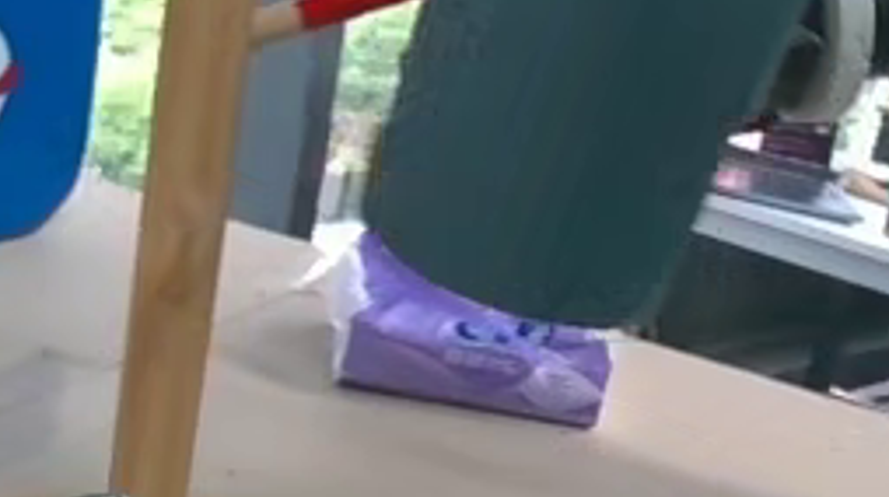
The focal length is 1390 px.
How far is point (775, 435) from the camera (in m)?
0.641
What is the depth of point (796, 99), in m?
0.370
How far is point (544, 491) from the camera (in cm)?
52.2
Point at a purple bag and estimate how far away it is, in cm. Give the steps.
Pixel: (470, 348)
Opposite edges: (330, 298), (600, 413)
Apparent size = √((600 − 330)² + (413 − 298)²) = 293 px
Actual size ≈ 12.4 cm
Distance = focal length × actual size / apparent size = 1390 × 12.4 / 293 = 58.8 cm
